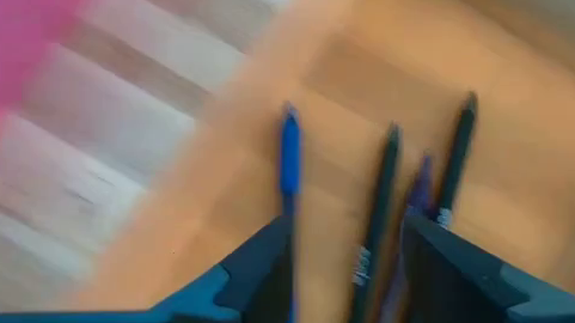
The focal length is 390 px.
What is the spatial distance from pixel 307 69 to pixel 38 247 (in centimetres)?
16.9

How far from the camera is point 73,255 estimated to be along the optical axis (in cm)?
20.9

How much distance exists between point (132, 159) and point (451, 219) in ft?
0.56

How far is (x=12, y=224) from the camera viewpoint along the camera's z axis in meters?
0.21

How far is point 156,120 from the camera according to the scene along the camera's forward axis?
0.705 feet

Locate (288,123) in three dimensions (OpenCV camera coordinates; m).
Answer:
(0.001, -0.019, 0.202)

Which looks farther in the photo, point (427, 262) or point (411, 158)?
point (411, 158)

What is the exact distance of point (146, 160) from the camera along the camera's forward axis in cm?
21.3

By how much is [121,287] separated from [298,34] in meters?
0.16

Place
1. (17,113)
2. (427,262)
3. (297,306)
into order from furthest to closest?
1. (17,113)
2. (297,306)
3. (427,262)

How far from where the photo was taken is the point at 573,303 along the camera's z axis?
0.193 ft

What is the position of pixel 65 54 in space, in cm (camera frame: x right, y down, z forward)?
(-12.1, -5.9, 22.2)

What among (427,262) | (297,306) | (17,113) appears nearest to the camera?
(427,262)

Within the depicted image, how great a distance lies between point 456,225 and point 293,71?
4.74 inches

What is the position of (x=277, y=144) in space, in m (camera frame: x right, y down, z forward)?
(-0.005, -0.009, 0.209)

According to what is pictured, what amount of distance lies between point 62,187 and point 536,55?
0.27m

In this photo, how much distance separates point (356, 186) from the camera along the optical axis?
20.5 cm

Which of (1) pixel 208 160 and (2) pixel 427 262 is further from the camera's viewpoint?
(1) pixel 208 160

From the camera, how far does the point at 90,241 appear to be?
209 millimetres

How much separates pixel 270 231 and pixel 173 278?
0.13 metres

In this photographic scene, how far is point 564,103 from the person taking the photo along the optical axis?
7.98 inches

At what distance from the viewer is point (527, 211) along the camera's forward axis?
19.8cm

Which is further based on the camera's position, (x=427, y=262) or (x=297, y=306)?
(x=297, y=306)
